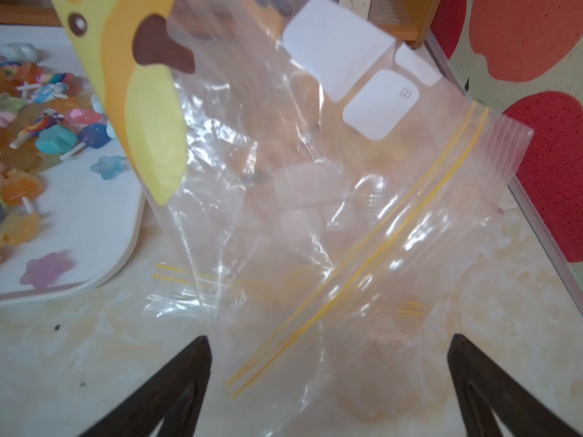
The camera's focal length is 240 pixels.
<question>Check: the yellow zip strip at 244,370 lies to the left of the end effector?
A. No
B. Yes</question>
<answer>B.</answer>
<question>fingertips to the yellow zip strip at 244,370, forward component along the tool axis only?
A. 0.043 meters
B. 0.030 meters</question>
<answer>B.</answer>
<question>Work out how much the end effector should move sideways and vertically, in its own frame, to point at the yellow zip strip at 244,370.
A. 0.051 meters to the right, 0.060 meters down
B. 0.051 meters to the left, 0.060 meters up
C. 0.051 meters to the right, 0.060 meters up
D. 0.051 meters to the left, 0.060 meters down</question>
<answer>D.</answer>
